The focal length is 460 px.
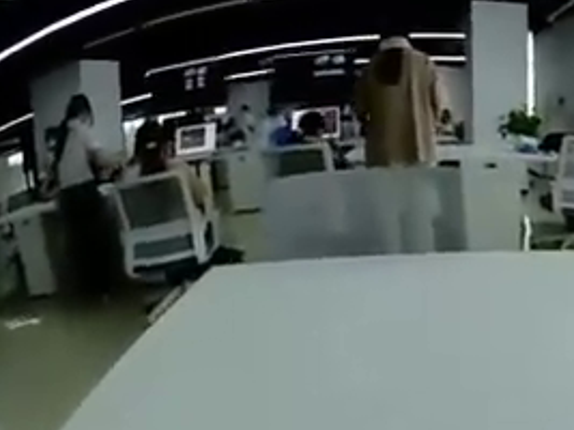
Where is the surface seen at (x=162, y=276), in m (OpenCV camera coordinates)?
(-0.750, 0.321, 2.629)

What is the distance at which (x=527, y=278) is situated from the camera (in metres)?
0.640

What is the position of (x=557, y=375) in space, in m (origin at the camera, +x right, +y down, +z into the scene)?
(0.269, 0.157, 0.377)

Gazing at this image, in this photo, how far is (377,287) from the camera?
0.694 metres

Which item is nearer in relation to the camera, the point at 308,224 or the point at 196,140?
the point at 308,224

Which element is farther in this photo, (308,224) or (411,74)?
(411,74)

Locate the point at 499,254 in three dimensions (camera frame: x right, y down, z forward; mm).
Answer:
(390, 66, 774)

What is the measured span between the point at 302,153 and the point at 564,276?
2.039m

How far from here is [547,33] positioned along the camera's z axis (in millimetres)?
5625

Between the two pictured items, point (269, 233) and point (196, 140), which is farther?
point (196, 140)

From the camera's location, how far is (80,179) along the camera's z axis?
3.098 m

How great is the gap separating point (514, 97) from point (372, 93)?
3.573 metres

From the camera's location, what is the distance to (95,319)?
9.690 feet

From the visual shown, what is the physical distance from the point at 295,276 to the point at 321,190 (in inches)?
9.84

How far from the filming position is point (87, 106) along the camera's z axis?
315.3 cm

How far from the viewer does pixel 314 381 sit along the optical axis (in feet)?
1.490

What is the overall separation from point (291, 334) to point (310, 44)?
544.4 centimetres

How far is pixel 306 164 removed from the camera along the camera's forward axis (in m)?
2.587

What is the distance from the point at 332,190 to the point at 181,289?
2078mm

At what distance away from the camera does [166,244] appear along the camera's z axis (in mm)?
2561

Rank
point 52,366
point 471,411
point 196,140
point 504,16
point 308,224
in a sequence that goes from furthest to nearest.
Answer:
point 504,16, point 196,140, point 52,366, point 308,224, point 471,411

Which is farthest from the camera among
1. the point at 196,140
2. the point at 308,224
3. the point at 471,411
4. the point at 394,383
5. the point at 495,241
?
the point at 196,140

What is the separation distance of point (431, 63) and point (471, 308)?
7.153ft
